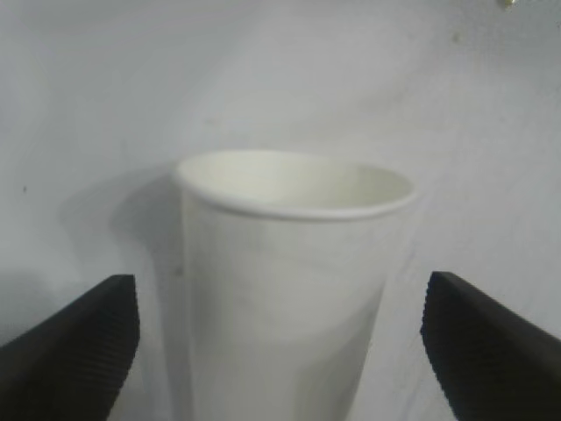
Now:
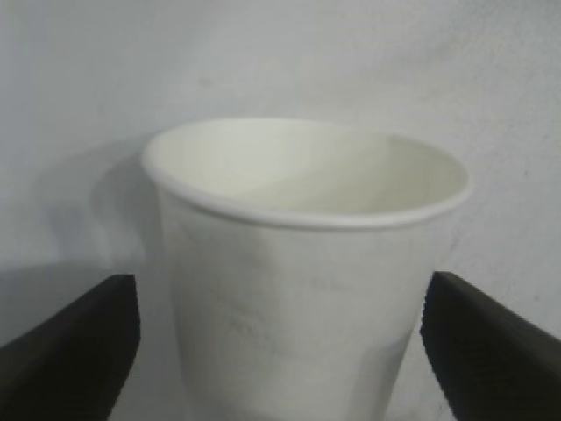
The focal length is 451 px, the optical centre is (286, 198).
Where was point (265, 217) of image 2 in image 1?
[267, 211]
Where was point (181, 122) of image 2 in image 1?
[187, 157]
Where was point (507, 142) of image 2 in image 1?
[447, 170]
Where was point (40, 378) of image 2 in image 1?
on the gripper
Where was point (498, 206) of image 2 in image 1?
[443, 221]
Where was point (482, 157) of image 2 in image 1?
[428, 182]
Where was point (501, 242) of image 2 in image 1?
[448, 251]
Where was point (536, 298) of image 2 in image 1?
hidden
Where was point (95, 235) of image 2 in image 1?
[110, 253]
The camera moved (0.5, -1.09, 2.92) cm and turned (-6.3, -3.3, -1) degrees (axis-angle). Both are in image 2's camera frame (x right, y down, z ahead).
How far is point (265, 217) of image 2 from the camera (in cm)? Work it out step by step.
In image 1: (267, 211)
Lens distortion: small
Corrected for the turn = (267, 211) rotated by (6.3, 3.3, 1) degrees = (293, 161)
Shift in y = 161 - 217 = -56 px
Pixels from centre = 161 - 198 = -37 px
Depth = (focal length * move down - pixels from centre * move ahead) / shift = (451 * (-1.09) - (-37) * 2.92) / (-56) = (-491.59 - (-108.04)) / (-56) = -383.55 / (-56) = 6.8 cm
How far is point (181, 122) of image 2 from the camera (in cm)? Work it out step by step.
In image 1: (187, 157)
Lens distortion: small
Corrected for the turn = (187, 157) rotated by (6.3, 3.3, 1) degrees = (214, 105)
Shift in x = 214 - 181 = 33 px
Pixels from centre = 214 - 286 = -72 px
Depth = (focal length * move right - pixels from centre * move ahead) / shift = (451 * 0.5 - (-72) * 2.92) / 33 = (225.5 - (-210.24)) / 33 = 435.74 / 33 = 13.2 cm
